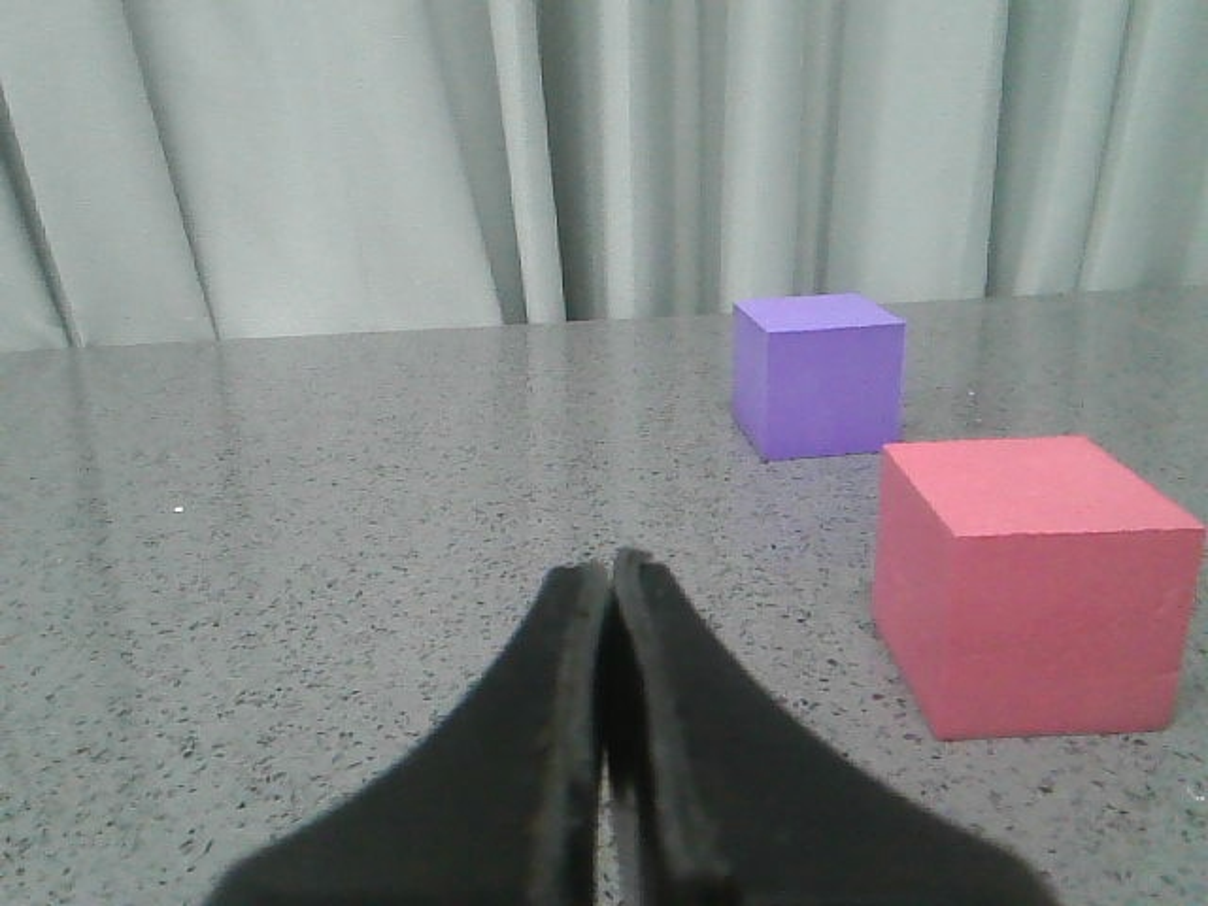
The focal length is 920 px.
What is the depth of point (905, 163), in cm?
65.2
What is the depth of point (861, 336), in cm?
39.6
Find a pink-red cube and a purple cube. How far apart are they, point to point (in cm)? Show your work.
Pink-red cube: pixel (1029, 586), depth ≈ 22.4 cm
Purple cube: pixel (816, 372), depth ≈ 40.0 cm
Difference across the image ≈ 6.0 cm
Depth difference = 40.0 - 22.4 = 17.6 cm
Distance = √(difference across the image² + depth difference²) = √(6.0² + 17.6²) = 18.6 cm
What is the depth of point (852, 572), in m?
0.32
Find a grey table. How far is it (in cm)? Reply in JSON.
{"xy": [340, 489], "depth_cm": 40.2}
